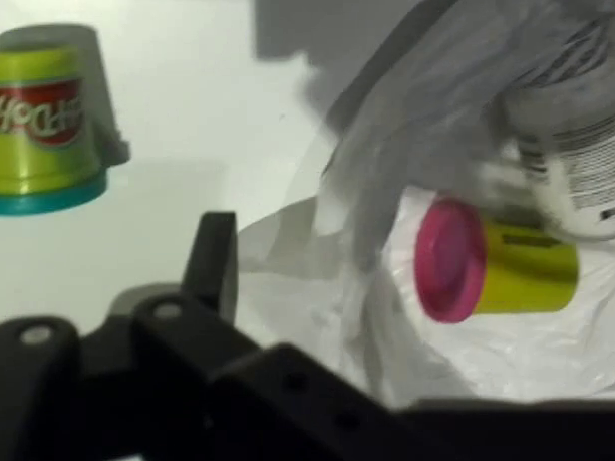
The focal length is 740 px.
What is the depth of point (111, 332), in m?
0.118
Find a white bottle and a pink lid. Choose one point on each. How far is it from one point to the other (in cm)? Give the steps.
White bottle: pixel (569, 103), depth ≈ 25.6 cm
Pink lid: pixel (448, 241), depth ≈ 29.6 cm
Offset across the image ≈ 6.3 cm
Depth offset = 29.6 − 25.6 = 4.0 cm
Straight-line distance = √(offset across the image² + depth offset²) = √(6.3² + 4.0²) = 7.5 cm
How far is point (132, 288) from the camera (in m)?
0.334
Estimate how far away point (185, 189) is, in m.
0.318
